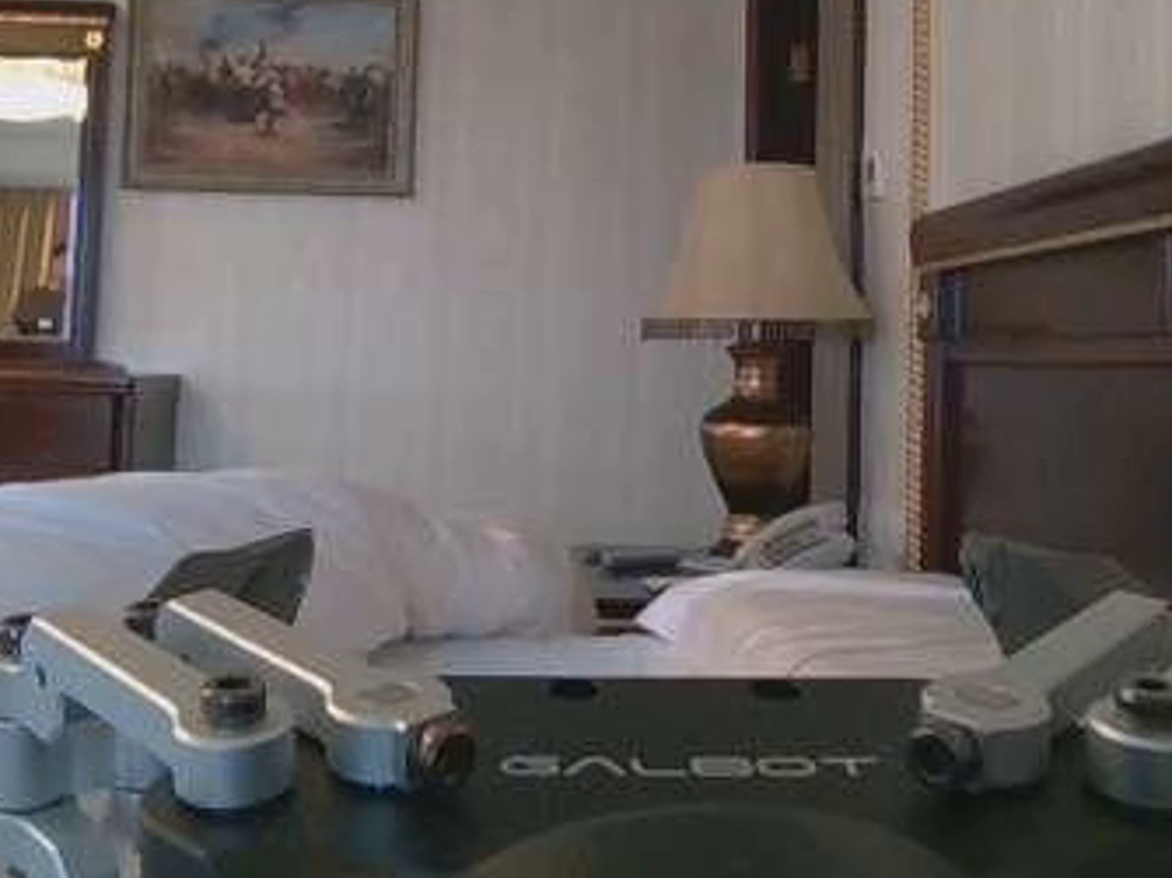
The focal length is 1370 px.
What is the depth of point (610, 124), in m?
3.65
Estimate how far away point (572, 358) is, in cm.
358.8
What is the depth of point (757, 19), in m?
3.56
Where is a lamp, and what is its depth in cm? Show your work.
Location: (757, 278)
Edges: (702, 183), (807, 461)
Apparent size = sqrt((807 - 702)^2 + (461 - 183)^2) = 297 px
Actual size ≈ 52.4 cm
Distance = focal length * actual size / apparent size = 1370 * 52.4 / 297 = 241.7 cm
